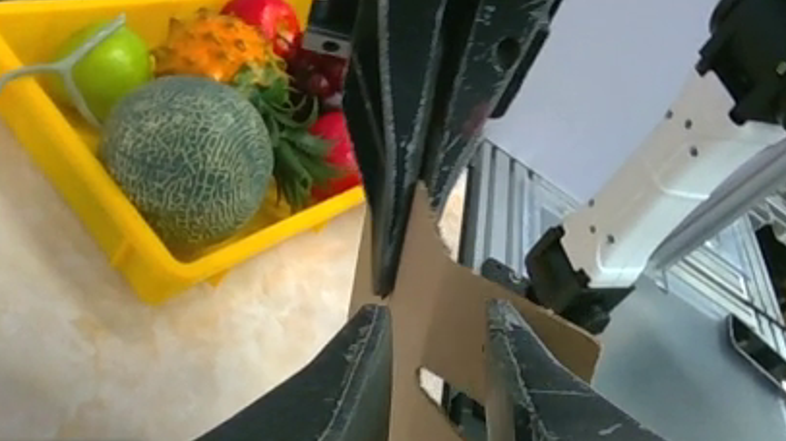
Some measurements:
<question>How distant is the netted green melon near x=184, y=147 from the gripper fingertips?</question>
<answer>Approx. 0.375 m</answer>
